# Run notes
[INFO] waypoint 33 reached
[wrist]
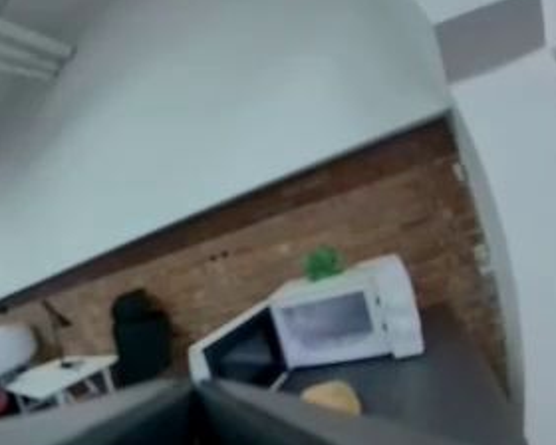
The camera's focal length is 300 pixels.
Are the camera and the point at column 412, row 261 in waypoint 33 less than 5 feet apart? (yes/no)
yes
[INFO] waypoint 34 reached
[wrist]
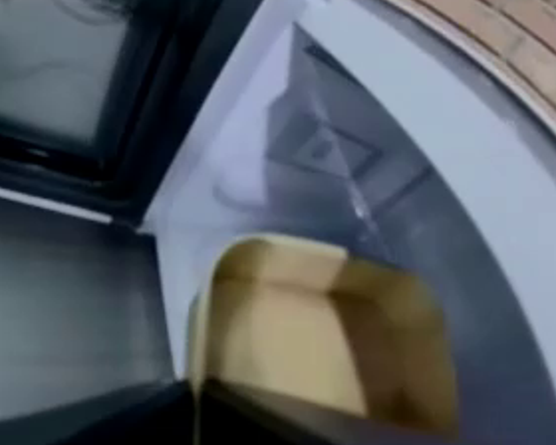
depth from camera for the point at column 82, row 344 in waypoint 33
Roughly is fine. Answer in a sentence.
Its depth is about 6 feet.
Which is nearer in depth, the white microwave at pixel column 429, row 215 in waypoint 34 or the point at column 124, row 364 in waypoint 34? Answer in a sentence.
The point at column 124, row 364 in waypoint 34 is closer.
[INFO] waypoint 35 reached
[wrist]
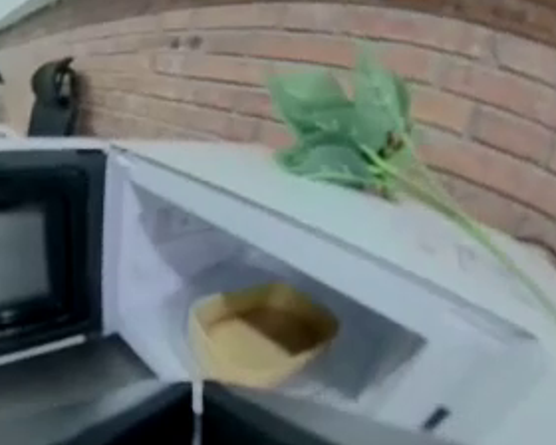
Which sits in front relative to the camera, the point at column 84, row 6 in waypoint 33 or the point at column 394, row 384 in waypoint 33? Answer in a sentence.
I'd say the point at column 394, row 384 in waypoint 33.
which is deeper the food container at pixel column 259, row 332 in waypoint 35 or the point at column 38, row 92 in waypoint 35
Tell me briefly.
The point at column 38, row 92 in waypoint 35, by depth.
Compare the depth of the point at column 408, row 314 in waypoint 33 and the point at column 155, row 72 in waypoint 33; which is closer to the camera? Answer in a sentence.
The point at column 408, row 314 in waypoint 33 is the nearer one.
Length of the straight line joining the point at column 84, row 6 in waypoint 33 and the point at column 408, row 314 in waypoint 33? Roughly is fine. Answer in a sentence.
The distance is about 8 feet.
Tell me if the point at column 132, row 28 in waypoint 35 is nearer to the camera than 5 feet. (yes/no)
yes
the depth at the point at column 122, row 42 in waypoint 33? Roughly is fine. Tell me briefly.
Around 5 feet.
